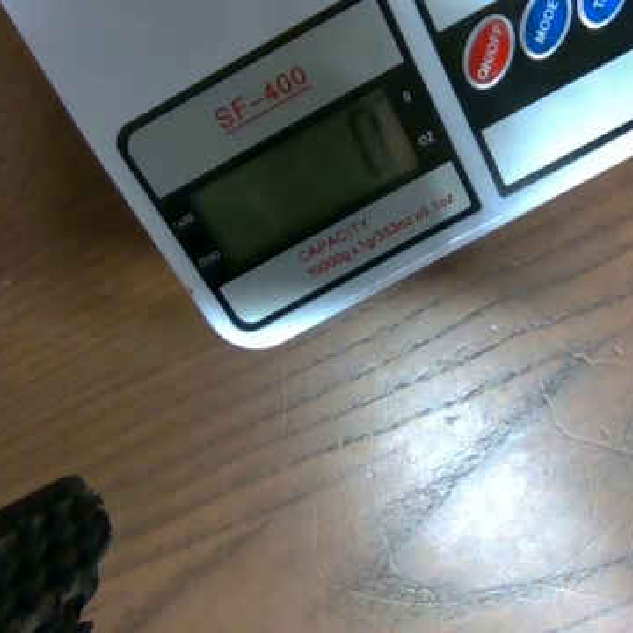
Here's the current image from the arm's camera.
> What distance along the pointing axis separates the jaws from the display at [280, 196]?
About 6.4 centimetres.
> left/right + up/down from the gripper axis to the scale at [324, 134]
Left: 1.1 centimetres; up: 5.2 centimetres.
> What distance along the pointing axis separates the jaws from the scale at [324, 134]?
About 6.6 centimetres.
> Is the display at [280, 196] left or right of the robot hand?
Left.
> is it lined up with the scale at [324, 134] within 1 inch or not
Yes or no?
No.
